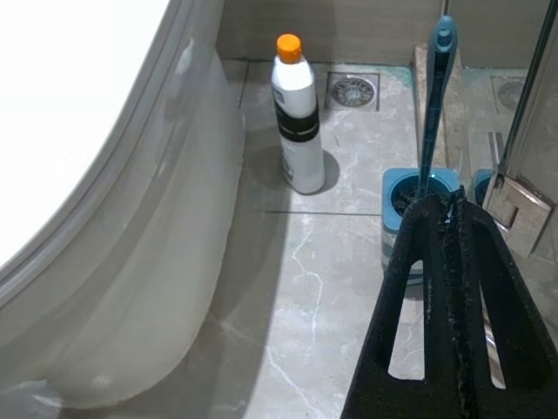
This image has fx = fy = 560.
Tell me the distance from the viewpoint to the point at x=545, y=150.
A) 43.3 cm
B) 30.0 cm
A) 43.3 cm
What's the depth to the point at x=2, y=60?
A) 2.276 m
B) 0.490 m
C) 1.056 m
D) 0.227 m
B) 0.490 m
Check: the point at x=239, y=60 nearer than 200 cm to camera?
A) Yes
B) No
A) Yes
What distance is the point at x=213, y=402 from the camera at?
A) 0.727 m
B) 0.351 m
A) 0.727 m
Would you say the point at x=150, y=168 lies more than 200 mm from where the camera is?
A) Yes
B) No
A) Yes
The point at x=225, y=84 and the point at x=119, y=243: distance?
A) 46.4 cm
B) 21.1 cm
A) 46.4 cm
